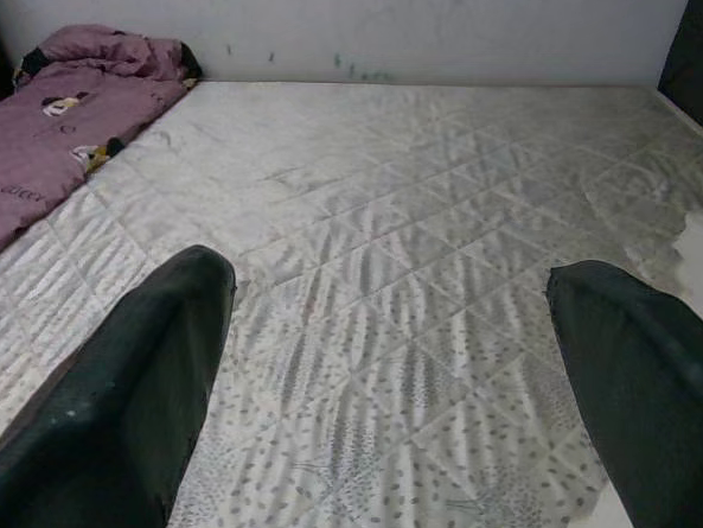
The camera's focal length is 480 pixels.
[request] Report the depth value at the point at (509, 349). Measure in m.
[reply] 0.599 meters.
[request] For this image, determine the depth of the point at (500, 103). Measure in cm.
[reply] Close to 117.5 centimeters.
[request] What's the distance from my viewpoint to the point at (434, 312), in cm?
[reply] It's about 65.0 centimeters away.
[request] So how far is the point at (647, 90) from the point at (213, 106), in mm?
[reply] Roughly 1092 millimeters in a straight line.
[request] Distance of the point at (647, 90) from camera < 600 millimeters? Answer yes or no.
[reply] no
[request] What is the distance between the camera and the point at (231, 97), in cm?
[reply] The point at (231, 97) sits about 126.0 centimeters away.
